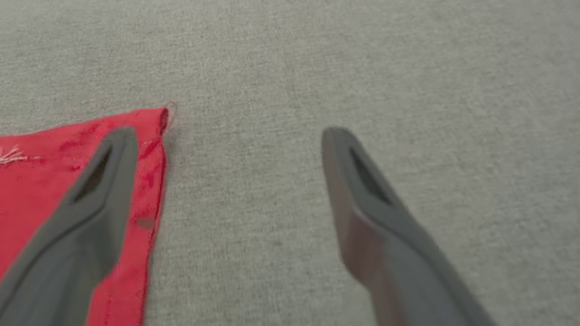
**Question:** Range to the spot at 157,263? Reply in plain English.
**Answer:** The spot at 157,263 is at a depth of 18.0 cm.

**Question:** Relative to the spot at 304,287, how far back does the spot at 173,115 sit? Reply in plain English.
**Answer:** The front-to-back separation from the spot at 304,287 back to the spot at 173,115 is 5.2 cm.

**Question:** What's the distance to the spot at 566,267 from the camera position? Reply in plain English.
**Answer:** The z-distance from the camera to the spot at 566,267 is 18.1 cm.

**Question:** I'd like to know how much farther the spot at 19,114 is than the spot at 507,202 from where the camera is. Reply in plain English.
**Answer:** The additional distance from the camera to the spot at 19,114, beyond the spot at 507,202, is 3.7 cm.

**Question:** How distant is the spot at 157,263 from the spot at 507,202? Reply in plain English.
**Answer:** Taking depth into account, the spot at 507,202 and the spot at 157,263 are 13.9 cm apart.

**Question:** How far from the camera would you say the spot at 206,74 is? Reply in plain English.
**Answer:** The camera is separated from the spot at 206,74 by 24.7 cm.

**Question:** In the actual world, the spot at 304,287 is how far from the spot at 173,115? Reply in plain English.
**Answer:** The straight-line distance between the spot at 304,287 and the spot at 173,115 is 10.7 cm.

